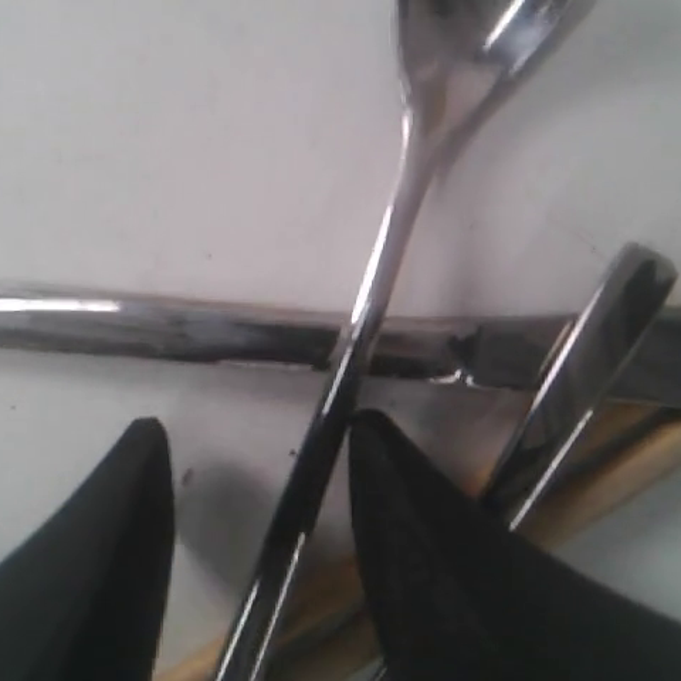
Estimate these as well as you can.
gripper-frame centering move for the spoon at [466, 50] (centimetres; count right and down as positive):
[3.7, -7.3]
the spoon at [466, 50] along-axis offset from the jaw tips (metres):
0.033
